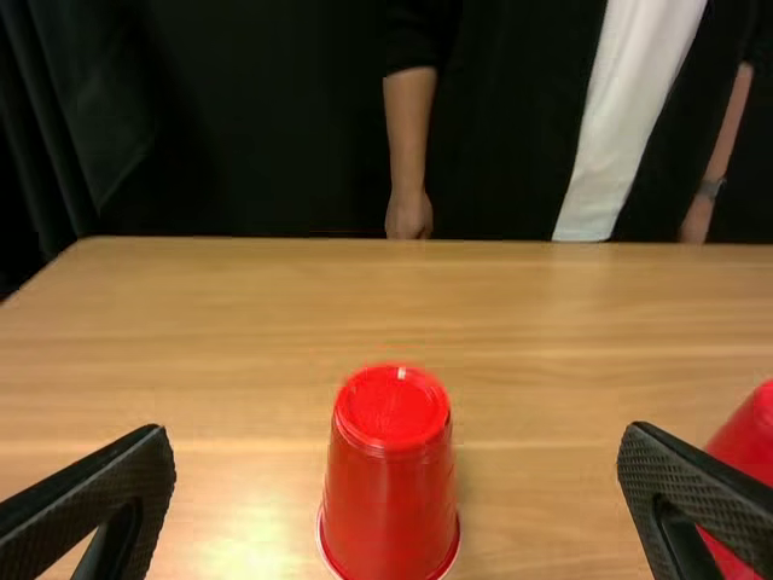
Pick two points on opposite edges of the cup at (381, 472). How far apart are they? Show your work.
Real span ≈ 6.9 cm
Edge pixels: (327, 472), (453, 472)
Apparent span = 453 - 327 = 126 px
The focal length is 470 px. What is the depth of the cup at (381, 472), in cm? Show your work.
Distance = focal length * real span / apparent span = 470 * 6.9 / 126 = 25.7 cm
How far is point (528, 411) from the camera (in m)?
0.398
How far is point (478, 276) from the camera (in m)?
0.583
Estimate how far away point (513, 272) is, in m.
0.591
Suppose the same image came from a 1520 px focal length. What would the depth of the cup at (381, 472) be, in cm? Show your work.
Distance = focal length * real span / apparent span = 1520 * 6.9 / 126 = 83.2 cm
